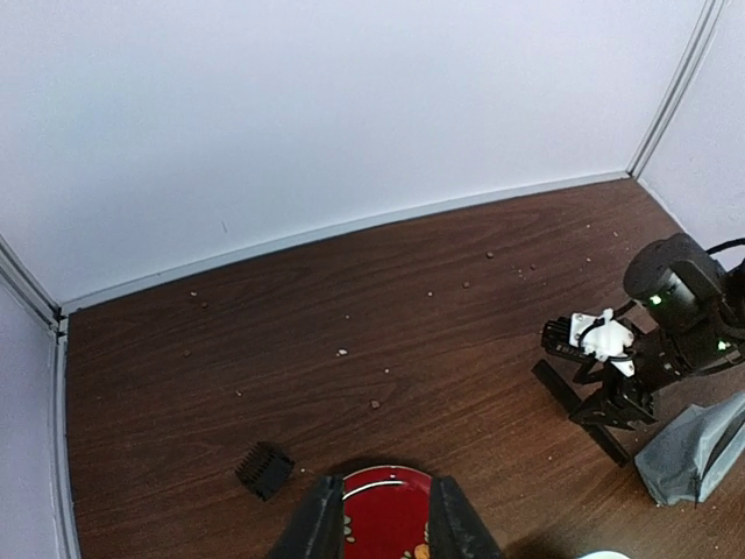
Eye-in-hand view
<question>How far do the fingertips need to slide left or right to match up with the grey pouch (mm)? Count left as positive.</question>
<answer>-314</answer>
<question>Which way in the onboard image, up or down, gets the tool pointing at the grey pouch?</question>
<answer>down</answer>
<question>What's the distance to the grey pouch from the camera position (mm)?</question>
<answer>301</answer>
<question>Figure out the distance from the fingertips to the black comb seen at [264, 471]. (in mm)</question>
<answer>306</answer>
